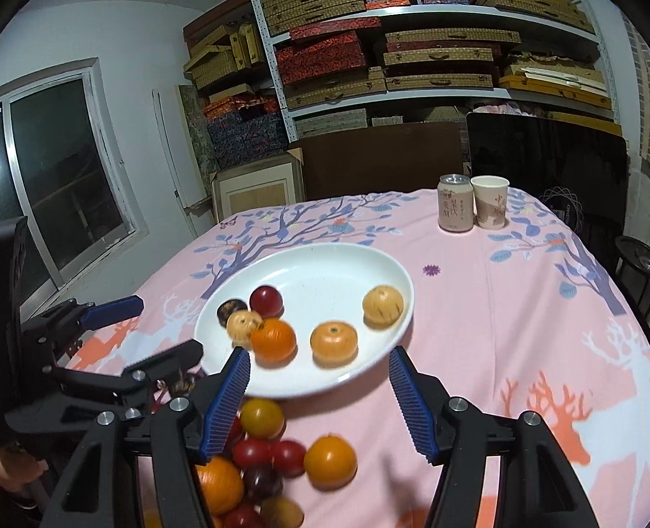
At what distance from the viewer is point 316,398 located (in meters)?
0.221

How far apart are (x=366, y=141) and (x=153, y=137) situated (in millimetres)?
1206

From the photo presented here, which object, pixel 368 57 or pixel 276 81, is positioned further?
pixel 276 81

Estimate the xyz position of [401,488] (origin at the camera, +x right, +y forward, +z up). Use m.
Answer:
(0.053, 0.131, -0.151)

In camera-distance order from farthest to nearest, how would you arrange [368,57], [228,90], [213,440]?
[228,90] → [368,57] → [213,440]

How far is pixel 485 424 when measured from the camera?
6.1 centimetres

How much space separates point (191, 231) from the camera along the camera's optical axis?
1.559 metres

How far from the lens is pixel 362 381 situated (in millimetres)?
229

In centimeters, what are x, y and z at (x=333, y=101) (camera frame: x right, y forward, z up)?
(4.6, 121.3, 83.7)

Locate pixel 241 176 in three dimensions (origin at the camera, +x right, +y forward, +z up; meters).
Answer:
(-0.492, 1.503, 0.528)

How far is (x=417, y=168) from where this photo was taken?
121.7cm

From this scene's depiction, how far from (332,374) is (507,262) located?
28.6 centimetres

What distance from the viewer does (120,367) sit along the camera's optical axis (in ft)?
0.960

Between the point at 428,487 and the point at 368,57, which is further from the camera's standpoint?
the point at 368,57

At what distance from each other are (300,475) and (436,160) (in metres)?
1.332

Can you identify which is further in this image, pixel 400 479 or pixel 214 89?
pixel 214 89

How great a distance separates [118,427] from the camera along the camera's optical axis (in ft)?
0.179

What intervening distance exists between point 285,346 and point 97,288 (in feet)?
4.352

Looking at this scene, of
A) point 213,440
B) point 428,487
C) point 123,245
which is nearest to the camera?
point 213,440

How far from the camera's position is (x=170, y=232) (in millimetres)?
1415

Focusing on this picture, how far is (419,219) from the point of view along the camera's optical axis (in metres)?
0.499

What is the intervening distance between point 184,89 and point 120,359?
174.5cm

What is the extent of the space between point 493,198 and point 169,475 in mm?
496
